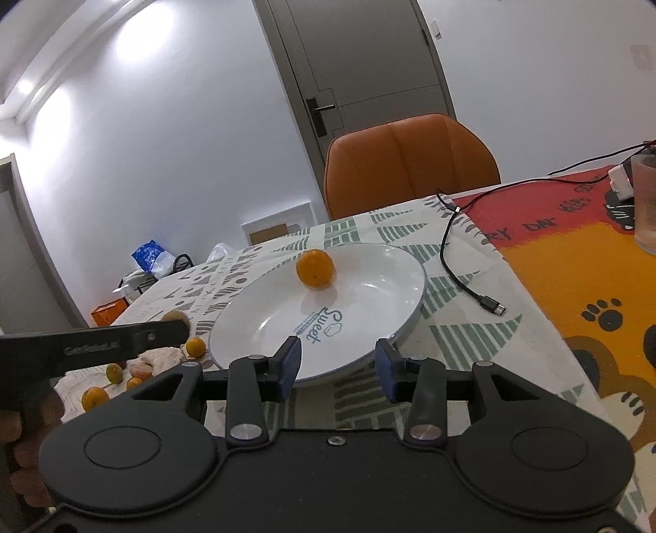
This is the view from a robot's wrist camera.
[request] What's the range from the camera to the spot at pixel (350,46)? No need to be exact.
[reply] 1.4 m
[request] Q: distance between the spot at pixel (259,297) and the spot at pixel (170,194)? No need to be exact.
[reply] 1.9 m
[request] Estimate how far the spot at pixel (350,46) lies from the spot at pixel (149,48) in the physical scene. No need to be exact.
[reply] 1.3 m
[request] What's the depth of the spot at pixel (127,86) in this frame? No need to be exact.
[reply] 1.5 m
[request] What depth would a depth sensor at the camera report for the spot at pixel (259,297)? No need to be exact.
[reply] 0.3 m
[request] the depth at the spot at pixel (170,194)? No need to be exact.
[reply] 1.8 m
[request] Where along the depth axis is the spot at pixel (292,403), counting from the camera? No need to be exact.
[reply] 0.2 m
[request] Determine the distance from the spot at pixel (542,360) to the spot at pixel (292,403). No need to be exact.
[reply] 0.2 m
